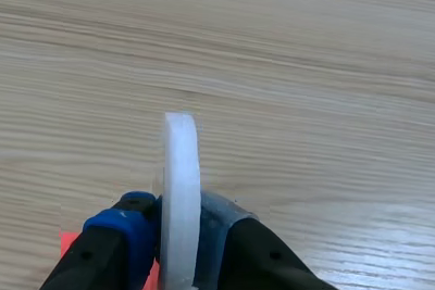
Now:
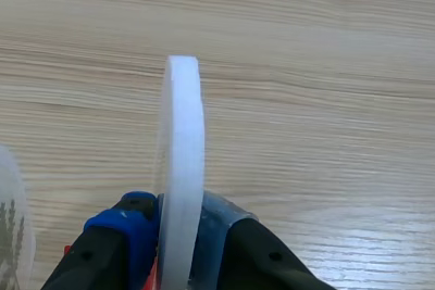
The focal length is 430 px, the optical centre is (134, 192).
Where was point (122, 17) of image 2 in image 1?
[246, 2]
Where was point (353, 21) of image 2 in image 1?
out of view
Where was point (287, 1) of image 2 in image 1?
out of view
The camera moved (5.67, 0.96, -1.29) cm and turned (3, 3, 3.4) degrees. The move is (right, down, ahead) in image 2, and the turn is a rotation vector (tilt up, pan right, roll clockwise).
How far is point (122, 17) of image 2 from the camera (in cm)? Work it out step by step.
Same point in image 1: (246, 2)
Lens distortion: small
Corrected for the turn = (246, 2) rotated by (-3, -3, -3.4) degrees = (210, 25)
Shift in x = 210 - 122 = 88 px
Pixels from centre = 210 - 134 = 76 px
Depth = (focal length * move right - pixels from centre * move ahead) / shift = (430 * 5.67 - 76 * (-1.29)) / 88 = (2438.1 - (-98.04)) / 88 = 2536.14 / 88 = 28.8 cm
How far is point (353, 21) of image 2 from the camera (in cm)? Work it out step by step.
Same point in image 1: out of view, so can't triangulate
Depth ~ 31.1 cm
